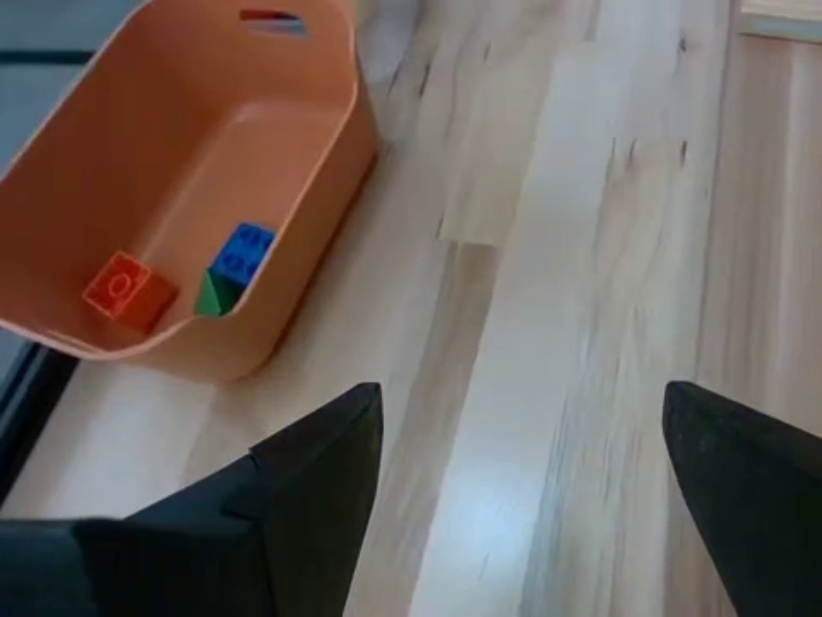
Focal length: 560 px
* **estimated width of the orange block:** 1.6 inches
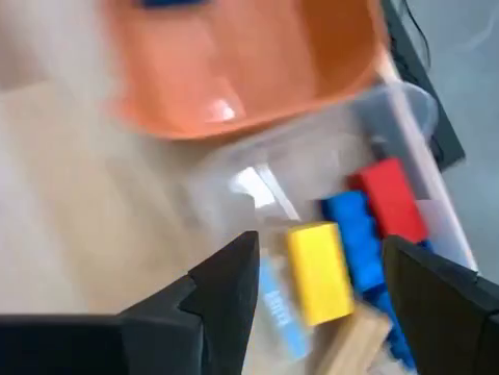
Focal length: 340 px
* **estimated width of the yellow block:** 1.3 inches
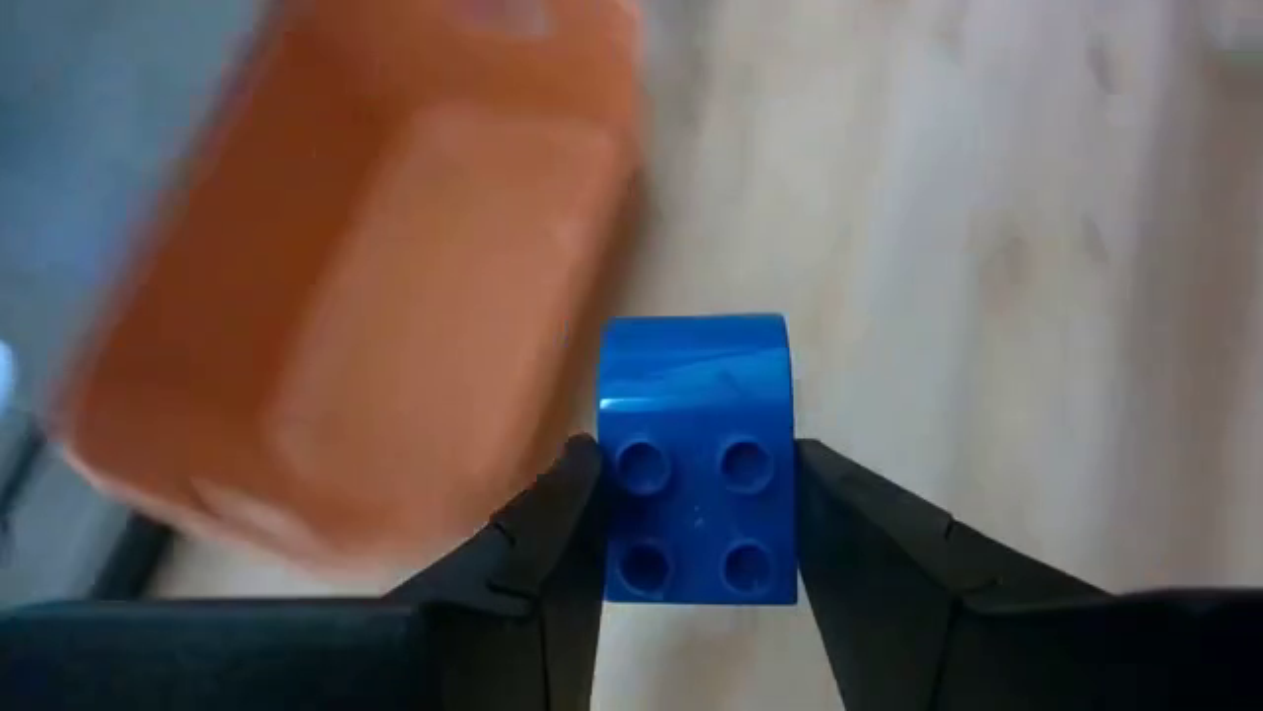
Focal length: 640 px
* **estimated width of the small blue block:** 1.1 inches
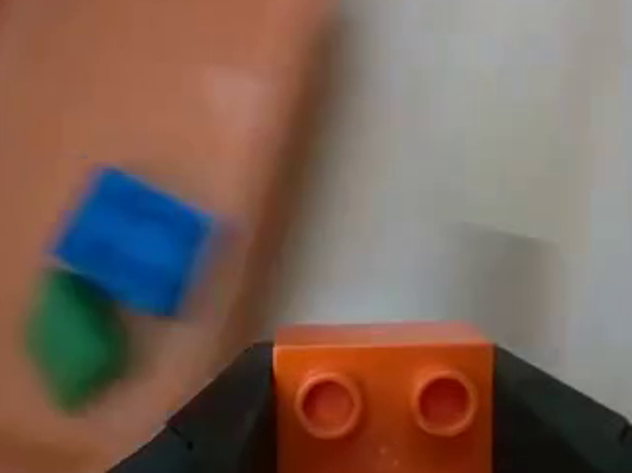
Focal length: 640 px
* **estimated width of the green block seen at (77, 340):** 1.1 inches
